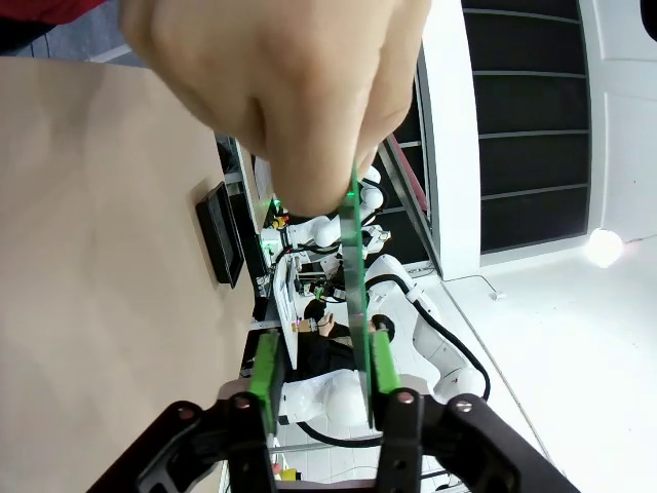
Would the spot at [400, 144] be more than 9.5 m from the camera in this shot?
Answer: no
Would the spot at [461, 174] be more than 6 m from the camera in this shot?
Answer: no
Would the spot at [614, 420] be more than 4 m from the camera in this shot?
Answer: no
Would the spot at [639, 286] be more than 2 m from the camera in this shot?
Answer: yes
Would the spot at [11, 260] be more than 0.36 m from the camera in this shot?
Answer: no
